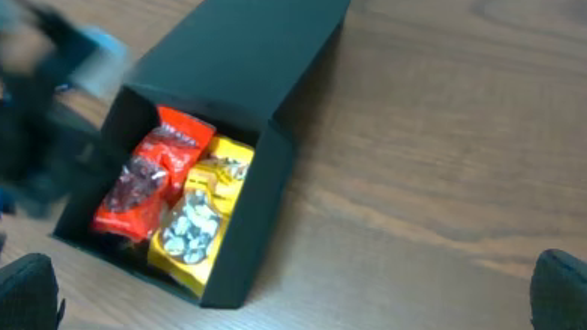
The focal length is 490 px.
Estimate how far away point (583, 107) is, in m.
0.452
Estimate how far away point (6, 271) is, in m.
0.082
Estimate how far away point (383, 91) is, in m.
0.527
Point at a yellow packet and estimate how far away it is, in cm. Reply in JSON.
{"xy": [187, 240], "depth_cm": 46.9}
